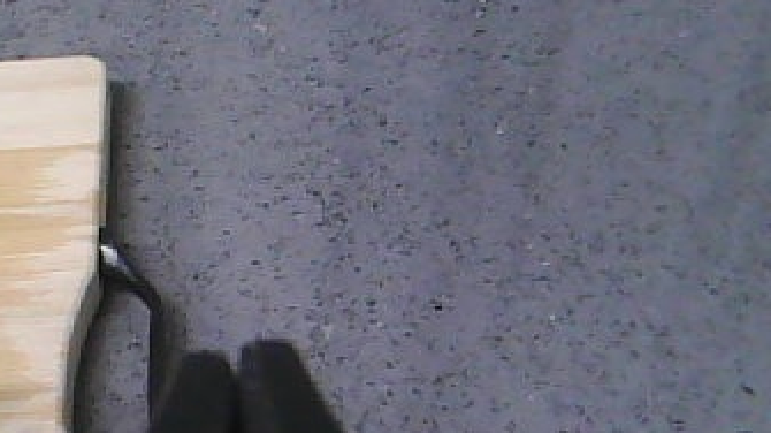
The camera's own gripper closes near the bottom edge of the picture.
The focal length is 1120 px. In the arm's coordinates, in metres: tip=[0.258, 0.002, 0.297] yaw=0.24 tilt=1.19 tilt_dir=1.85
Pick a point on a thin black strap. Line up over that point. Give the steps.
Thin black strap: pixel (130, 282)
Going straight down, the gripper lands: below the picture
Gap right in the picture: about -0.051 m
Gap up in the picture: about 0.160 m
Picture right, in the arm's axes = (cos(yaw), sin(yaw)) = (cos(0.24), sin(0.24)) = (0.971, 0.238)
Picture up, in the arm's axes = (-sin(yaw), cos(yaw)) = (-0.238, 0.971)
Move = gap right * picture right + gap up * picture up = -0.051 * (0.971, 0.238) + 0.160 * (-0.238, 0.971) = (-0.088, 0.143) m
Goal = tip + move = (0.258, 0.002) + (-0.088, 0.143) = (0.170, 0.145) m
Length of the move = sqrt((-0.088)^2 + 0.143^2) = 0.168 m
Lined up to begin with (within 0.02 m)? 0.168 >= 0.02, so no
